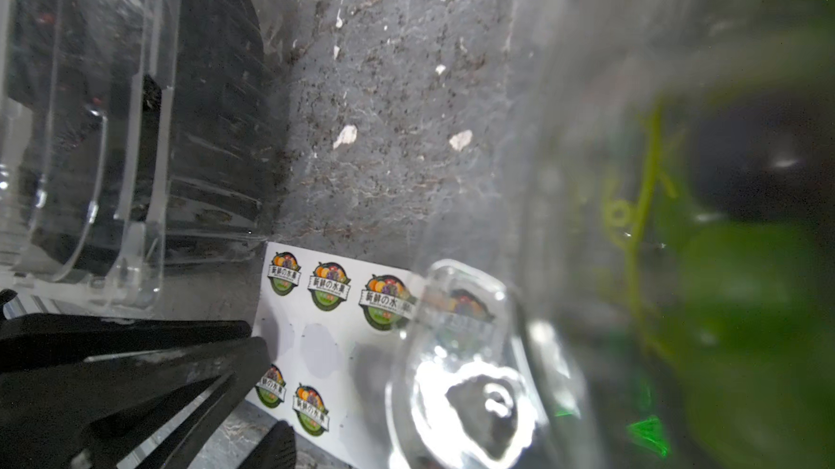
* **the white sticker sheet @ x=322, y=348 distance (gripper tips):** 5.1 cm
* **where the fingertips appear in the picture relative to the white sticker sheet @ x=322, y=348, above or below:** below
